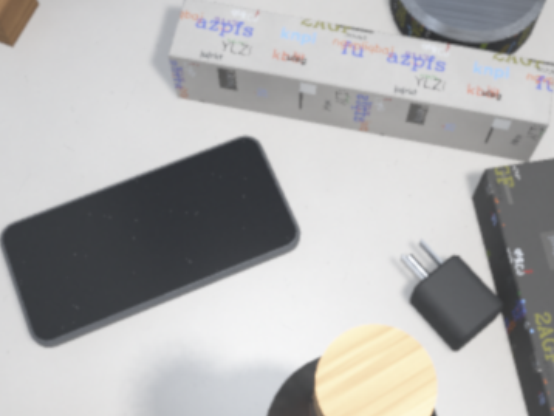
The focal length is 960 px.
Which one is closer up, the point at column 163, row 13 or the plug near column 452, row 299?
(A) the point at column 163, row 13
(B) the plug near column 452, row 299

B

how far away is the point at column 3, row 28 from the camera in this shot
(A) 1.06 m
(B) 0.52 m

B

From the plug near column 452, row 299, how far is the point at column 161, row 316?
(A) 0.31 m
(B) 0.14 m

B

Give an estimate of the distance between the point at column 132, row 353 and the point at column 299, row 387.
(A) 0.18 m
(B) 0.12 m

A

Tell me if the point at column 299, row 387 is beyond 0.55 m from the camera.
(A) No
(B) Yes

A

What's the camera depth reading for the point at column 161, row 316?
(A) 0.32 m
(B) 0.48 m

B

